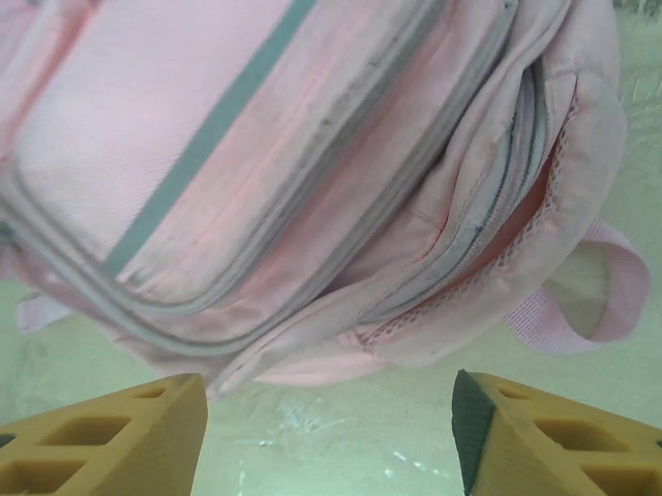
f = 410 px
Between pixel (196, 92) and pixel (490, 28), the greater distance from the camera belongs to pixel (196, 92).
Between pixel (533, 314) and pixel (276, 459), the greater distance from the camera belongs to pixel (276, 459).
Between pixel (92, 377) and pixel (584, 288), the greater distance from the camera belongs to pixel (92, 377).
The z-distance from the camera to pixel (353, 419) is 8 inches.
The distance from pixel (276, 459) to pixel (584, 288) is 7 inches.
